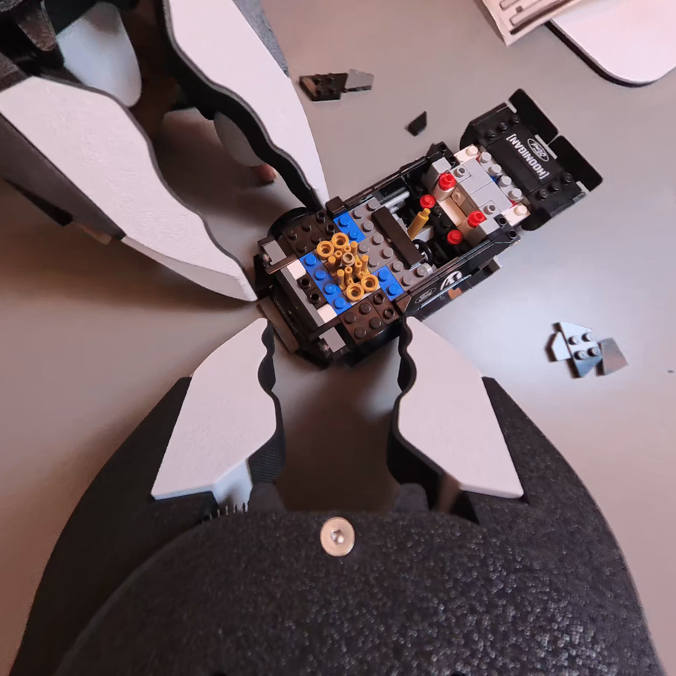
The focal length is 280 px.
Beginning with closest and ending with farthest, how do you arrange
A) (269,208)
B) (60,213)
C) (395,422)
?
(395,422) → (60,213) → (269,208)

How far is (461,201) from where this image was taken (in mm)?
146

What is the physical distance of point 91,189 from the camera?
89 mm

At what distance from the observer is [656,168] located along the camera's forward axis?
177mm

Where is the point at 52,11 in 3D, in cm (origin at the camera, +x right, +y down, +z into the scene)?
(-8.0, -9.2, 8.0)

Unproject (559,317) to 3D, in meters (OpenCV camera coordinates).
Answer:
(0.123, -0.012, 0.157)

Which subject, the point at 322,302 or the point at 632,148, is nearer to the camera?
the point at 322,302

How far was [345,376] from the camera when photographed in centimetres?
14.5

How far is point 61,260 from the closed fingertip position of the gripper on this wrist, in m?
0.15

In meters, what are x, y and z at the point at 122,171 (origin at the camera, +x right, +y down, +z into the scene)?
(-0.070, -0.054, 0.092)

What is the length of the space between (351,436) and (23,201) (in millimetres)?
216

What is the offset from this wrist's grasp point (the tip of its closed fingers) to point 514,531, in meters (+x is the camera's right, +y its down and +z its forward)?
(0.034, 0.045, -0.091)

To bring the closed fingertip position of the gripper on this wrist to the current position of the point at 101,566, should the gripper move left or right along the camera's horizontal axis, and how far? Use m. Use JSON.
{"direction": "left", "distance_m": 0.041}

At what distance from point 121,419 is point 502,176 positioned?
0.22m

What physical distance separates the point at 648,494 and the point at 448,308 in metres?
0.13

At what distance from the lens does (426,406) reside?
0.08m

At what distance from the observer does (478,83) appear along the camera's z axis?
0.18 m

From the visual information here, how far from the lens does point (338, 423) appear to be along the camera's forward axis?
0.462 feet

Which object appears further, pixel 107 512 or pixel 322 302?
pixel 322 302

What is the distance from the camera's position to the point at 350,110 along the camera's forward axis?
17.5 centimetres

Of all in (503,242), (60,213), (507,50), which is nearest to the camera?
(60,213)

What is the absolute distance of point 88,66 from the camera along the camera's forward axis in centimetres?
9.4

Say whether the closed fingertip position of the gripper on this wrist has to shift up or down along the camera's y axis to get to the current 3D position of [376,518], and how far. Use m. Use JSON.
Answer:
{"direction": "down", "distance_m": 0.041}

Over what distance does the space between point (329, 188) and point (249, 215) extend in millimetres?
49

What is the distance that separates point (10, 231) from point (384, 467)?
230 mm
